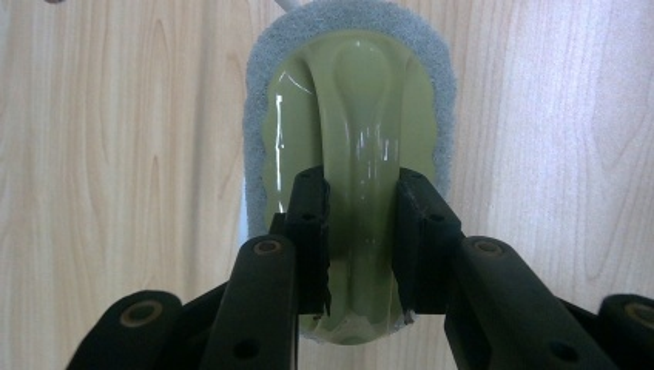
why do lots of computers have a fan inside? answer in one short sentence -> the fan moves air through to keep the parts from overheating.
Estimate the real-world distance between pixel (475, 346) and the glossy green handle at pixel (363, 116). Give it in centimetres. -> approx. 6 cm
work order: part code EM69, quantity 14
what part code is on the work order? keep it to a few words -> part code EM69
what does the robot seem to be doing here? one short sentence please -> it seems to be picking up or wiping a wood-look surface with a handled scrubber.
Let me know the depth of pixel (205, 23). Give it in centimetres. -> approx. 23 cm
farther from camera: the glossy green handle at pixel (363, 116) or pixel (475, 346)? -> the glossy green handle at pixel (363, 116)
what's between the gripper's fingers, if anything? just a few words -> a green handle
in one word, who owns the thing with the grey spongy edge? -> unknown
